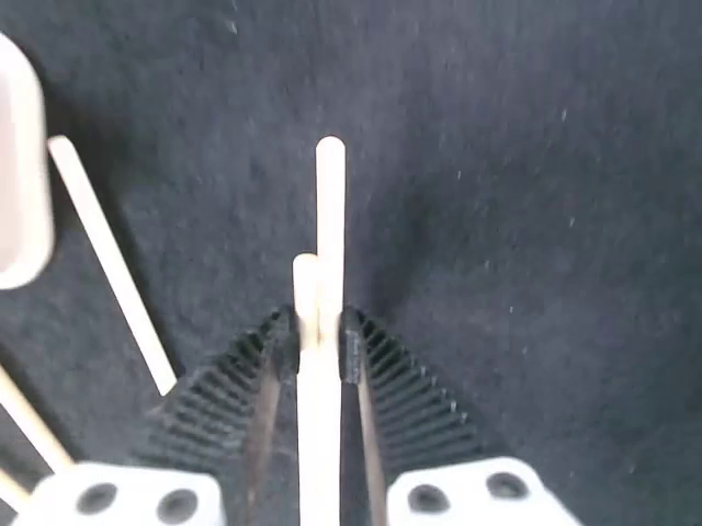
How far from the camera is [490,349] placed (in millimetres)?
152

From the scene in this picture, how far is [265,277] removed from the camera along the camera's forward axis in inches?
5.88

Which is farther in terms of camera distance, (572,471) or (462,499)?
(572,471)

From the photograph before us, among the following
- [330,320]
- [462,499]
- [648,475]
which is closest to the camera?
[462,499]

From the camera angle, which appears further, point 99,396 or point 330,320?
point 99,396

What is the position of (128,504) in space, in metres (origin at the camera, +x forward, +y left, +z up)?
(0.071, 0.031, -0.035)

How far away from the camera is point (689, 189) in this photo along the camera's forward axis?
137 mm

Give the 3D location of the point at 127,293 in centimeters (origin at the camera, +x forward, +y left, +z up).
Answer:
(14.9, 6.4, -1.1)

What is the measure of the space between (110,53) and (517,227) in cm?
12.2

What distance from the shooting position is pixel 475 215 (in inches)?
5.58

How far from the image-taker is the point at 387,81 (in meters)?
0.133

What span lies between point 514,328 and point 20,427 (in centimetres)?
16.3

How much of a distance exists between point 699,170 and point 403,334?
3.68 inches

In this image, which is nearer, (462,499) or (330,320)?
(462,499)

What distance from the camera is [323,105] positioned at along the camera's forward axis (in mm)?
136

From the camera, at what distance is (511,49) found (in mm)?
130

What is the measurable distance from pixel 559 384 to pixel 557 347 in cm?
1.2

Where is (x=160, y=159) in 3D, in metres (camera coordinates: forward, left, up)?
(0.142, 0.052, 0.028)

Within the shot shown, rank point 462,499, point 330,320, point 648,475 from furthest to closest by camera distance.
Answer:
1. point 648,475
2. point 330,320
3. point 462,499

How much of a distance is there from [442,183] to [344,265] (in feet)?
0.121

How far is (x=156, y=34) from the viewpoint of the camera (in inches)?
5.23

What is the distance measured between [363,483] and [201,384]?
0.299ft

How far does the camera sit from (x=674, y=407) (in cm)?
15.4
